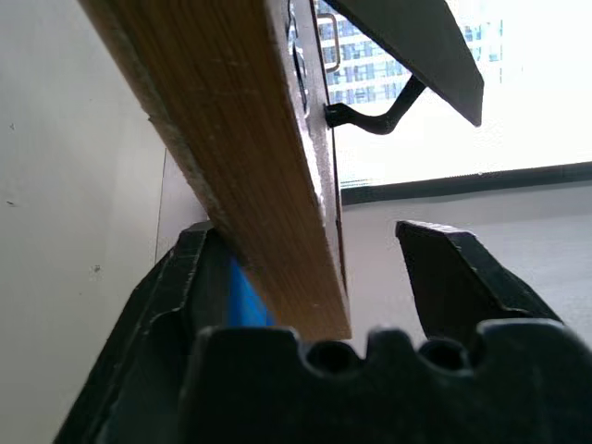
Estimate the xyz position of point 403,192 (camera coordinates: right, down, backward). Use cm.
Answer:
(24.9, -6.4, -80.9)

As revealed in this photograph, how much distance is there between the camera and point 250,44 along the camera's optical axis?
6.2 centimetres

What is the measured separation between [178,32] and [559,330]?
8.4 cm

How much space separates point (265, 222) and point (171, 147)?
0.03 m

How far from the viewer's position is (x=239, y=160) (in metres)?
0.07

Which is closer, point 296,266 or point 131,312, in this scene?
point 131,312

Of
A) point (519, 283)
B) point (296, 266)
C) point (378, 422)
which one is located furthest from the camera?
point (296, 266)

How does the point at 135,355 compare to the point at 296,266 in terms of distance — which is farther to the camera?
the point at 296,266

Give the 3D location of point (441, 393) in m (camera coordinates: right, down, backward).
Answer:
(0.022, 0.025, -0.052)

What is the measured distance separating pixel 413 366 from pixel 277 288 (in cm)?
5.4

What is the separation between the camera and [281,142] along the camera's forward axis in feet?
0.23

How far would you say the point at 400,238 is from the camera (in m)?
0.12

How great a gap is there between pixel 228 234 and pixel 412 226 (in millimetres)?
54

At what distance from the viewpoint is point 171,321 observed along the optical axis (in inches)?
2.58

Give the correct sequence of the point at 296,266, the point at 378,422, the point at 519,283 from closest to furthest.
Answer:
the point at 378,422 → the point at 519,283 → the point at 296,266

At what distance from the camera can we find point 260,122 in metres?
0.07

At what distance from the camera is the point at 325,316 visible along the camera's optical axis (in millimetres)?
120

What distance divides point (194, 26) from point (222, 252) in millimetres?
54

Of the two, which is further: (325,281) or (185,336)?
(325,281)

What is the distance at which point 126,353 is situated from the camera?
0.06 meters

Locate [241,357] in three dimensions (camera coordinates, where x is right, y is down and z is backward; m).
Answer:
(-0.008, 0.022, -0.058)

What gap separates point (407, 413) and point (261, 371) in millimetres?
22

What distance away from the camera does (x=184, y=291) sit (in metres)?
0.07
